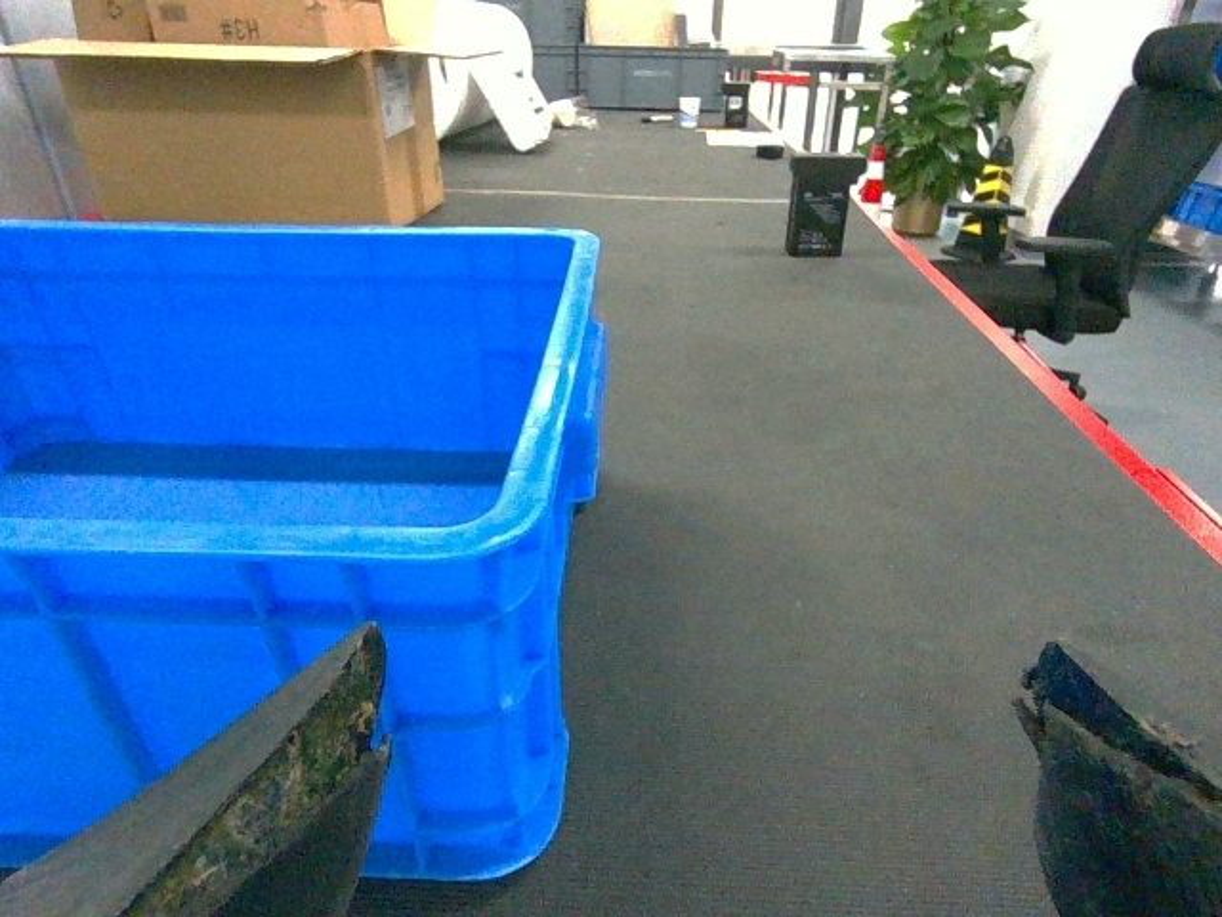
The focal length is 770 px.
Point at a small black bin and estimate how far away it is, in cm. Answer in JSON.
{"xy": [825, 176], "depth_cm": 101.7}
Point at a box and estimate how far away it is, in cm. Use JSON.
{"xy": [277, 438], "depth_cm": 54.9}
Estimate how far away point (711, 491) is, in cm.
54.5
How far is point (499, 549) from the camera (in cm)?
20.9
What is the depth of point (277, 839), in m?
0.077
